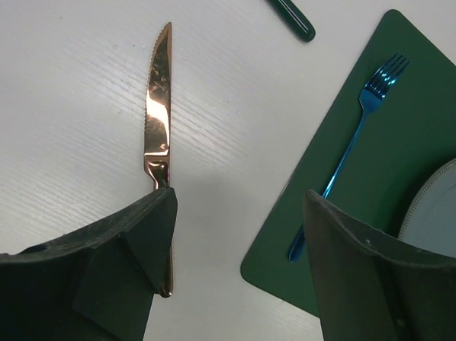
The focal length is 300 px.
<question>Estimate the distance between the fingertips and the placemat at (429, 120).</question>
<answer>~10.2 inches</answer>
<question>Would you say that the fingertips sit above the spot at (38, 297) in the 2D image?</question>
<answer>yes</answer>
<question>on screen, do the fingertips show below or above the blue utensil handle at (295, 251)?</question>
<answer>above</answer>
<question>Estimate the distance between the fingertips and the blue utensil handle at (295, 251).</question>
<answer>~5.8 inches</answer>
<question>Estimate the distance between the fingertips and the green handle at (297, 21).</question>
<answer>~7.1 inches</answer>
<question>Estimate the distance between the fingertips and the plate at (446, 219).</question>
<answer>~10.7 inches</answer>
